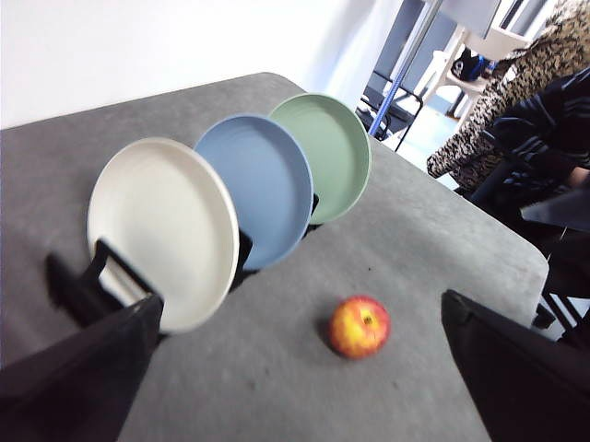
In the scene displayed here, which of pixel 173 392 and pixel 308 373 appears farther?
pixel 308 373

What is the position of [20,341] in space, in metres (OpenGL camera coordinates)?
(-0.290, -0.123, -0.433)

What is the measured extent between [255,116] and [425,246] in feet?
1.326

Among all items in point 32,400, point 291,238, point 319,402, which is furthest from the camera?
point 291,238

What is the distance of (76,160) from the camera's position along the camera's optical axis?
0.643 metres

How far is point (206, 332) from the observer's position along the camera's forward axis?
504mm

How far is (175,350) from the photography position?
477 mm

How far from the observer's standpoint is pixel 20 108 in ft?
2.125

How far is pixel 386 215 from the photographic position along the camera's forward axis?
2.599ft

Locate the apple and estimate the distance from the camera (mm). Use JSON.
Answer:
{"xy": [359, 326], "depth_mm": 502}

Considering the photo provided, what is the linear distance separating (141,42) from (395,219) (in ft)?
1.830

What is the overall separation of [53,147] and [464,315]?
2.283 feet

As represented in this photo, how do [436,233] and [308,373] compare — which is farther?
[436,233]

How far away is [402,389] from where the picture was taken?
1.741ft

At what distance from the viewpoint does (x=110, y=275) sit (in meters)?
0.490

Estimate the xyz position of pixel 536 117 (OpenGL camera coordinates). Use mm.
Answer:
(813, 362, -1456)

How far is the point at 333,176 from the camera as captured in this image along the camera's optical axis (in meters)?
0.648

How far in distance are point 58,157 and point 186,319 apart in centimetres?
36.8
